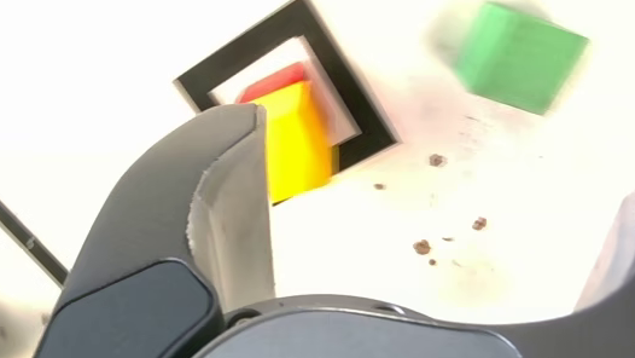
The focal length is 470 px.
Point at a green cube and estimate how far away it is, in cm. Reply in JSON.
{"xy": [518, 58], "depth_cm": 21.9}
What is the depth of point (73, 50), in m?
0.291
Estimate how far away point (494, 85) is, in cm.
22.6
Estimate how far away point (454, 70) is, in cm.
26.4
